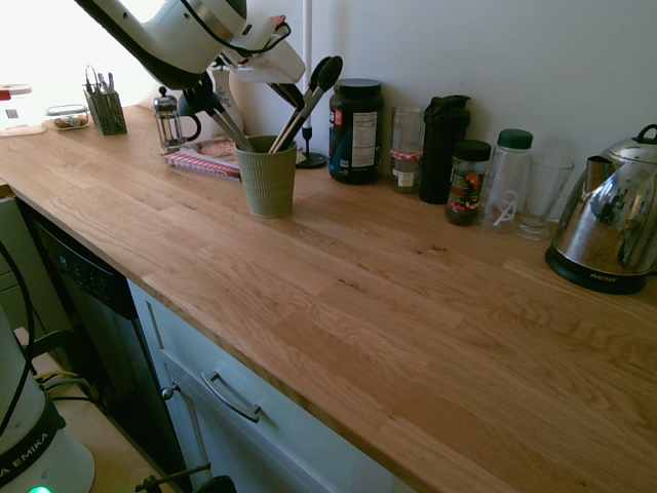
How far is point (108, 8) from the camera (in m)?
0.471
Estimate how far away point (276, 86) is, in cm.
78.2
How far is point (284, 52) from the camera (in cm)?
67.1
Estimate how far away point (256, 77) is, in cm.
77.6
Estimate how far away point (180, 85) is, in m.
0.598
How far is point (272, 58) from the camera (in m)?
0.664
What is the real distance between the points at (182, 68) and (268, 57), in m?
0.148
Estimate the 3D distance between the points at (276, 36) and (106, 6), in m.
0.271
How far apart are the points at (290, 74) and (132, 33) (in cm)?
25.4
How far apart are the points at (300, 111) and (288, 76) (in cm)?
14.9
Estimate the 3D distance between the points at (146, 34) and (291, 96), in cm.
31.4
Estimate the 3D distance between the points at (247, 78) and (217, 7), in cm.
25.3
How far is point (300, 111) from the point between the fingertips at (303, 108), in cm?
1.2
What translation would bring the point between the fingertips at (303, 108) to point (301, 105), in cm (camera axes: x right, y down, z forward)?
-0.3, 0.0, -1.7
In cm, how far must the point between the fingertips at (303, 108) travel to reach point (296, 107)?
2.1
